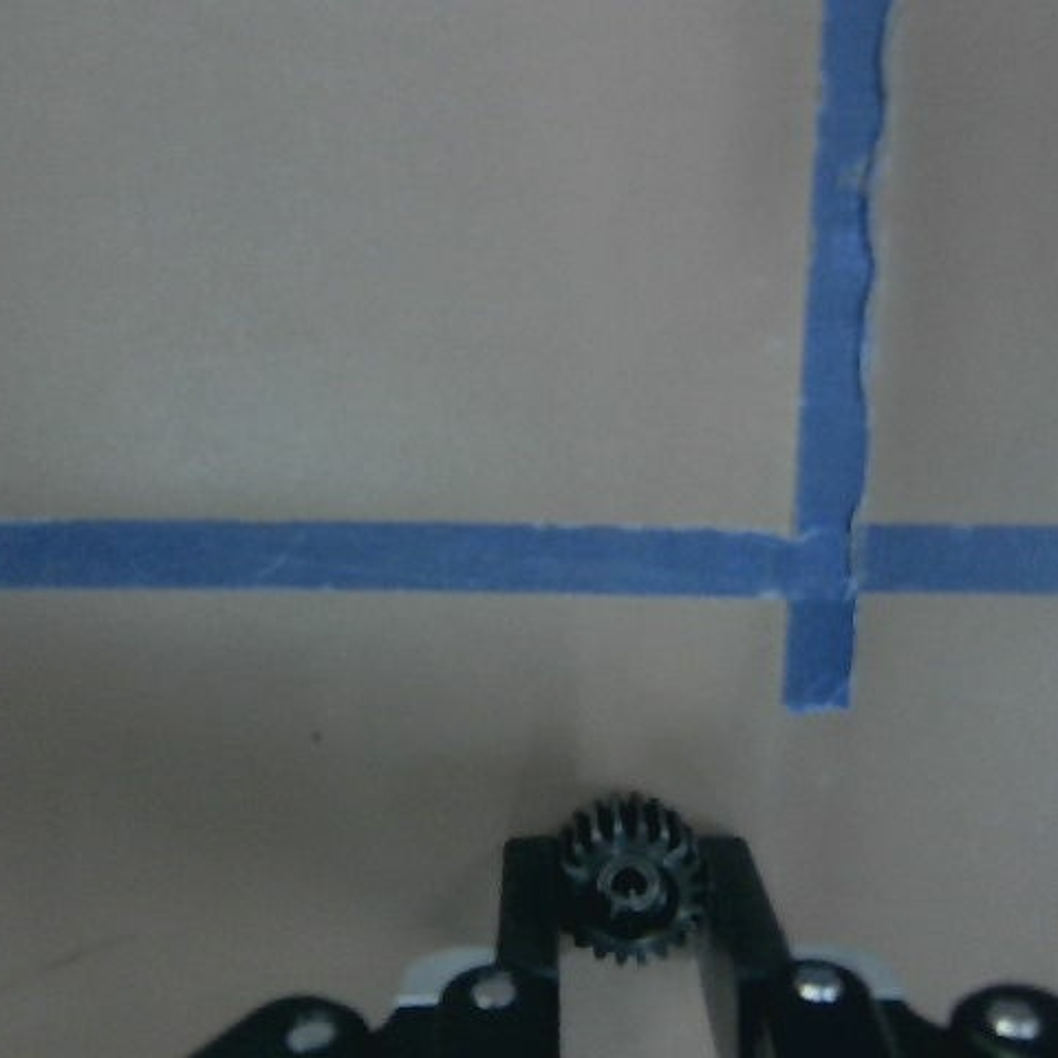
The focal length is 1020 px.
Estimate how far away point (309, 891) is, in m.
0.15
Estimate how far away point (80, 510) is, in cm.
14.4
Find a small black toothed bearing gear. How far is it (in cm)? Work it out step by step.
Location: (635, 871)
Edge pixels: (568, 884), (705, 872)
Span in the image = √((705 - 568)² + (884 - 872)²) = 138 px
Physical span ≈ 1.9 cm
Depth = focal length × physical span / span in the image = 1020 × 1.9 / 138 = 14.0 cm
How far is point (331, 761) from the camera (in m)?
0.15
